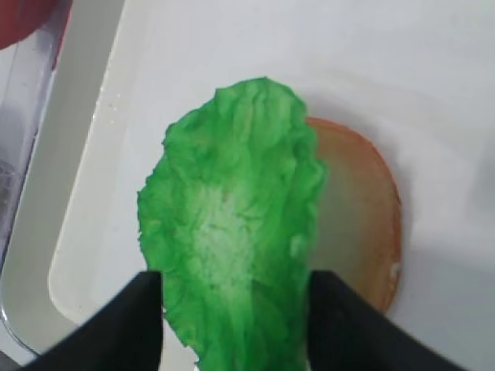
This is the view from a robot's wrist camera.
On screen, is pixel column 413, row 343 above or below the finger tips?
below
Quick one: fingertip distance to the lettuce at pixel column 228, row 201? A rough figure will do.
0.03m
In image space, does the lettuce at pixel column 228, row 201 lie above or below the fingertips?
above
